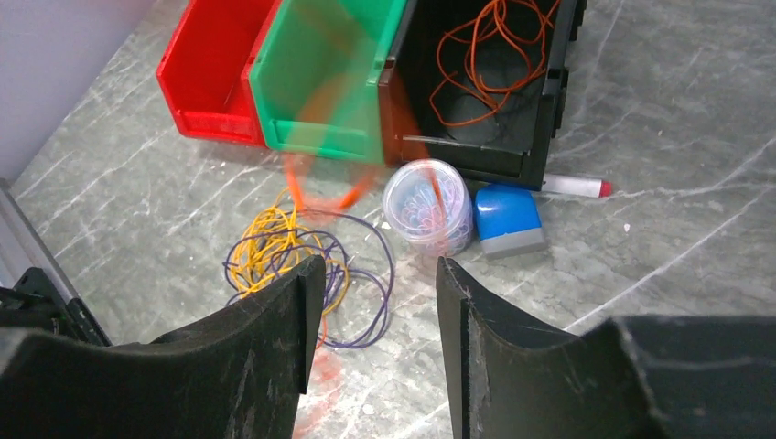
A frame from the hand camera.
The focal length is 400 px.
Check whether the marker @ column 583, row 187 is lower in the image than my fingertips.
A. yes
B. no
B
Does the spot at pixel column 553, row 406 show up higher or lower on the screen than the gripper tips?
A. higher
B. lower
B
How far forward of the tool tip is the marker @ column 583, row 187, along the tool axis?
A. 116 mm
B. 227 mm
A
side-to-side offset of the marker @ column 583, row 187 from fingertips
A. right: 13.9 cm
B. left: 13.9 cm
A
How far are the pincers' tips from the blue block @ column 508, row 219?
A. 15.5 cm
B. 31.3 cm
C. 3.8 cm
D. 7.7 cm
A
